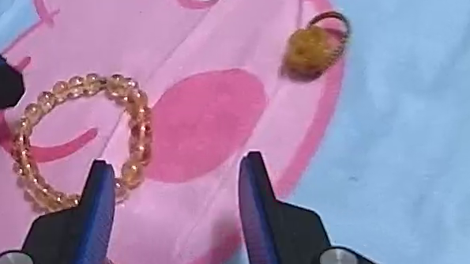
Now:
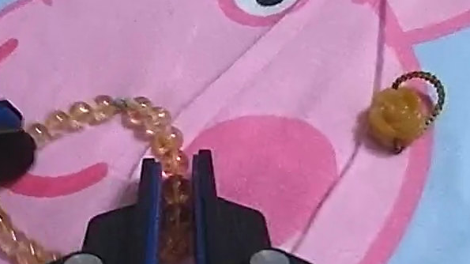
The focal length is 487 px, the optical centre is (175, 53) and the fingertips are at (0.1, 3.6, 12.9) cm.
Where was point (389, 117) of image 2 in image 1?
[299, 50]
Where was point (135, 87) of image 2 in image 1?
[114, 70]
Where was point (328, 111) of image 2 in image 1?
[259, 58]
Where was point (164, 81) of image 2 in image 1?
[135, 62]
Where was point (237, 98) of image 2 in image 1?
[189, 62]
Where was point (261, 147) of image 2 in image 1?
[207, 94]
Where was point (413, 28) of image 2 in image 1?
out of view
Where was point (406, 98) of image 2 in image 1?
[313, 33]
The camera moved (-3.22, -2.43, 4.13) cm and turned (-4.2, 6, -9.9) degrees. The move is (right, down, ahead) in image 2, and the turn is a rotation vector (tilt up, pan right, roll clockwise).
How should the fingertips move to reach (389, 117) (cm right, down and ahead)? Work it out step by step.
In image 1: (299, 50)
Lens distortion: too large to triangulate
Estimated depth ≈ 12.2 cm
Right of the camera ≈ 5.8 cm
Down from the camera ≈ 1.7 cm
From the fingertips = (right, down, depth) − fingertips = (5.8, 1.7, 12.2) − (0.1, 3.6, 12.9) = (5.7, -1.9, -0.7) cm
Would the fingertips close on that exact spot? no
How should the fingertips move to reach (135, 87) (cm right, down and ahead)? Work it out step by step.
In image 1: (114, 70)
Lens distortion: small
With the camera's turn undone = (114, 70) rotated by (4.2, -6, 9.9) degrees = (63, 19)
Disparity in x = 63 − 135 = -72 px
Pixels from centre = 63 − 175 = -112 px
Depth = (focal length × move right − pixels from centre × move ahead) ÷ disparity = (487 × (-3.22) − (-112) × 4.13) ÷ (-72) = (-1568.14 − (-462.56)) ÷ (-72) = -1105.58 ÷ (-72) = 15.4 cm
Right of the camera = (x − centre x) × depth ÷ focal length = (135 − 175) × 15.4 ÷ 487 = -1.3 cm
Down from the camera = (y − centre y) × depth ÷ focal length = (87 − 53) × 15.4 ÷ 487 = 1.1 cm
From the fingertips = (right, down, depth) − fingertips = (-1.3, 1.1, 15.4) − (0.1, 3.6, 12.9) = (-1.4, -2.5, 2.5) cm
Would the fingertips close on that exact spot? no
